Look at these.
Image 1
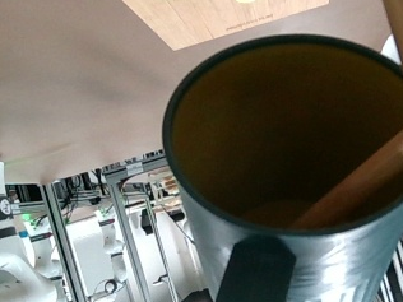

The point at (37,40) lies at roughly 633 millimeters from the camera.
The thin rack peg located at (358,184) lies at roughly 142 millimeters from the camera.
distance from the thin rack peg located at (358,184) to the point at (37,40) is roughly 563 millimeters
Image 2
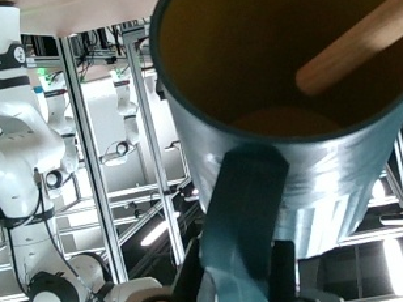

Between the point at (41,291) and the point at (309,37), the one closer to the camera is the point at (309,37).
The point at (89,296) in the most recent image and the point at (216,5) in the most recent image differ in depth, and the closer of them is the point at (216,5) in the most recent image.
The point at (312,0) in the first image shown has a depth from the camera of 694 millimeters.
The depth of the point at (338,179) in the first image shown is 202 millimeters.
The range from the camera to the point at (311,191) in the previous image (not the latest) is 216 millimeters.
